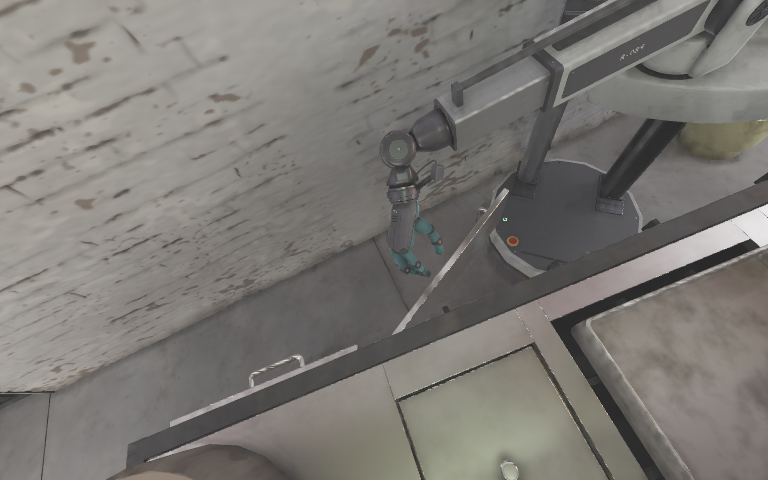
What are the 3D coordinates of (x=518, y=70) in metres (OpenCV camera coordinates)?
(0.237, -0.298, 0.542)

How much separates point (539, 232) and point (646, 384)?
38.36 inches

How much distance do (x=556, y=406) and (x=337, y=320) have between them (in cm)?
125.2

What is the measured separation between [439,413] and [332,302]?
1.214 metres

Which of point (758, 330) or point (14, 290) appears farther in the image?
point (14, 290)

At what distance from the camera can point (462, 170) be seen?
5.270ft

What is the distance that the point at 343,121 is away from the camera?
3.475ft

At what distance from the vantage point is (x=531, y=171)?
136.7cm

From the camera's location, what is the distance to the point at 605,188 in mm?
1320

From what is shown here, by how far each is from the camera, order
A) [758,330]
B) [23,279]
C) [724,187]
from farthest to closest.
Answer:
[724,187] → [23,279] → [758,330]

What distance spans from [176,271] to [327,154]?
2.759 ft

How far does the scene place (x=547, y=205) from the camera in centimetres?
139.1

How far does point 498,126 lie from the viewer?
23.00 inches

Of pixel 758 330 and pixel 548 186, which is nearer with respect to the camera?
pixel 758 330

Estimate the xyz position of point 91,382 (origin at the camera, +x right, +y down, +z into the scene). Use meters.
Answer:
(-1.629, 0.793, 1.716)

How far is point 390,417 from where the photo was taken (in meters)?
0.500

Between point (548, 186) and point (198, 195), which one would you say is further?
point (548, 186)

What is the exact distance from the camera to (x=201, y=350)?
1675 millimetres

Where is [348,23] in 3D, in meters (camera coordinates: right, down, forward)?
(-0.094, -0.572, 0.814)

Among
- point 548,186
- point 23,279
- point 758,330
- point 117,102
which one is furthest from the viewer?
point 548,186

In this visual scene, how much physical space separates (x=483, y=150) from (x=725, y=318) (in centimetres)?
121.4

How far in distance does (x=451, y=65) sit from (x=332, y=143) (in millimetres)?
488

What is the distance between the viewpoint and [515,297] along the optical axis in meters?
0.541
